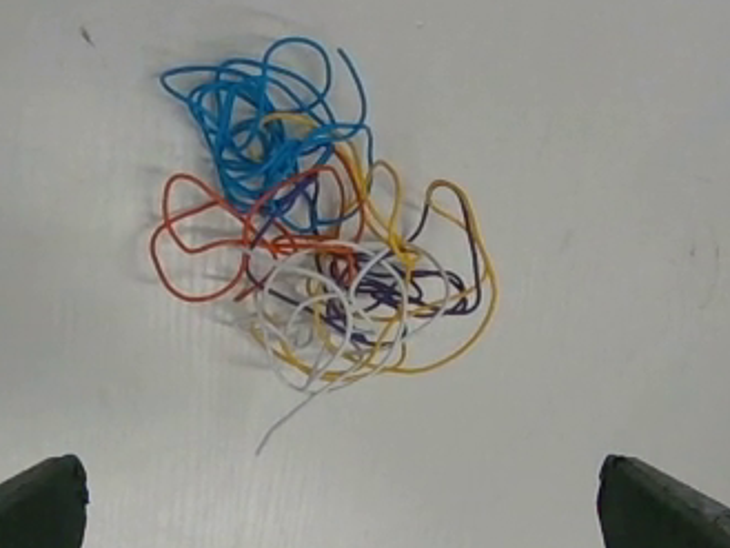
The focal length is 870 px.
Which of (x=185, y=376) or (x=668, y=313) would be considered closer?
(x=185, y=376)

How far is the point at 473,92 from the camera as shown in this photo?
15.28 inches

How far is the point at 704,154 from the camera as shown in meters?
0.442

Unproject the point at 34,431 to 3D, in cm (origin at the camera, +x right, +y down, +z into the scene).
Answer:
(-12.8, 6.1, 32.9)

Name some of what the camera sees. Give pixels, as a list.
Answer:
- cables (322,214)

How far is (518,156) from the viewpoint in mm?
401

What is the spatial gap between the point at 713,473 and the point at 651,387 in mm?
71

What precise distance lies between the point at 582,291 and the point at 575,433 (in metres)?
0.070

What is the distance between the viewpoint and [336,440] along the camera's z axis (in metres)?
0.379

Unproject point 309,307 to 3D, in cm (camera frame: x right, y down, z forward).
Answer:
(-2.3, 1.4, 35.3)

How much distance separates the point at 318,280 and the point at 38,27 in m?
0.135

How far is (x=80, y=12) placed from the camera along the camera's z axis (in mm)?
322

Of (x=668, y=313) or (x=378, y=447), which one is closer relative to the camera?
(x=378, y=447)

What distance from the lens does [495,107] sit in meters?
0.393

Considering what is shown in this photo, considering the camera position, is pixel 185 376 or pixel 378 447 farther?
pixel 378 447

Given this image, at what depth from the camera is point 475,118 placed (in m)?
0.390

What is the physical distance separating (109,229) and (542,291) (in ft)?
0.649

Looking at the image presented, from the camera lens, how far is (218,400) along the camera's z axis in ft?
1.170
